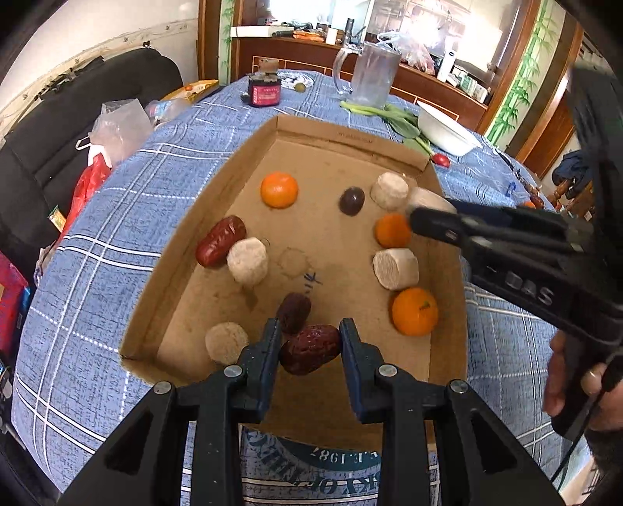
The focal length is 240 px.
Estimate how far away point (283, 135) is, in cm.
27.7
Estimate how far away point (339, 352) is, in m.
0.11
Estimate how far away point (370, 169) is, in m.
0.28
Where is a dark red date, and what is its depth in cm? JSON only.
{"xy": [316, 345], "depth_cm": 10.2}
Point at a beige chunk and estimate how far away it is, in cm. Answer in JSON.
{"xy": [226, 339], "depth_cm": 12.9}
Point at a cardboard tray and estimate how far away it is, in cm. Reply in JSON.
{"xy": [321, 250], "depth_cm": 19.4}
